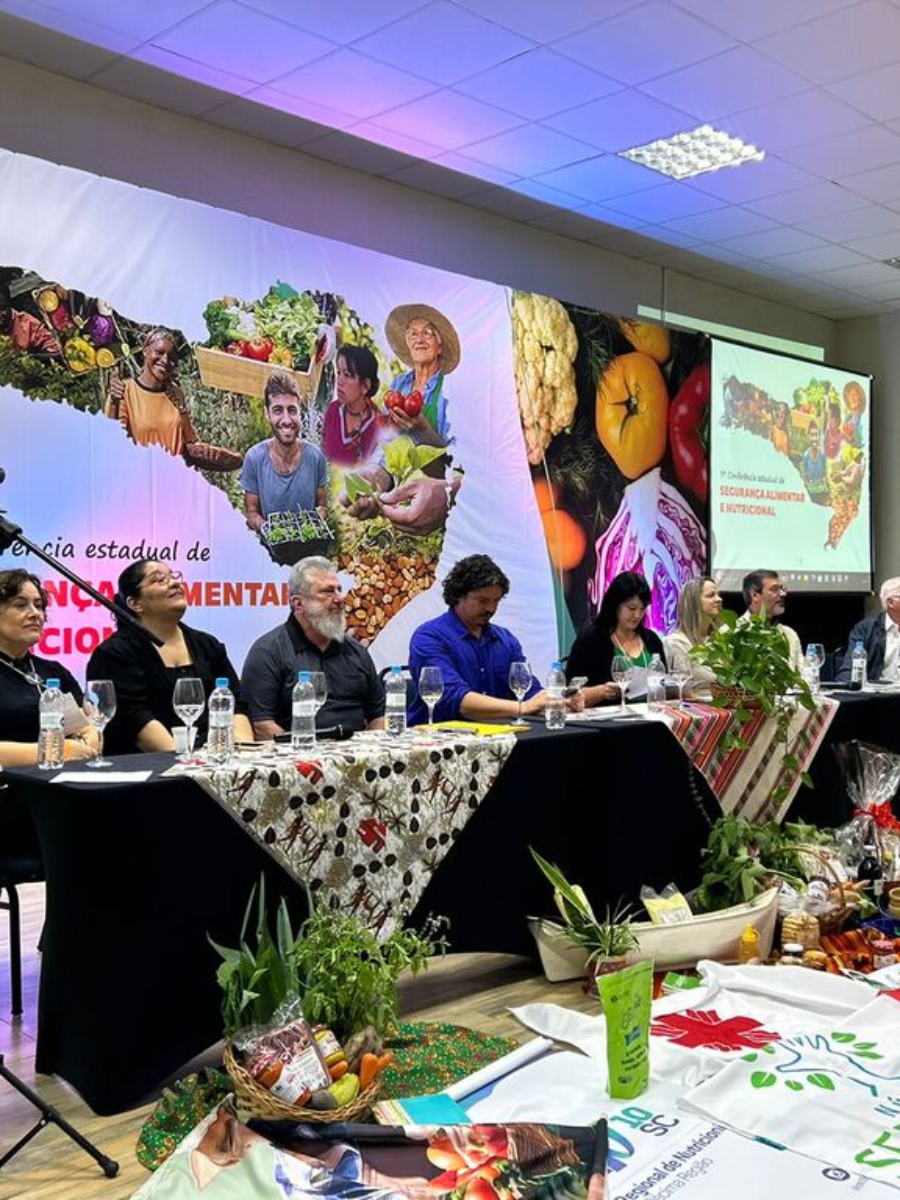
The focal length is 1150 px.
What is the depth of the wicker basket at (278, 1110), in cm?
227.1
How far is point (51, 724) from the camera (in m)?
2.682
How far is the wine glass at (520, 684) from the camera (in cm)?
367.0
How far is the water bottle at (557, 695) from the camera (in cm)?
355.7
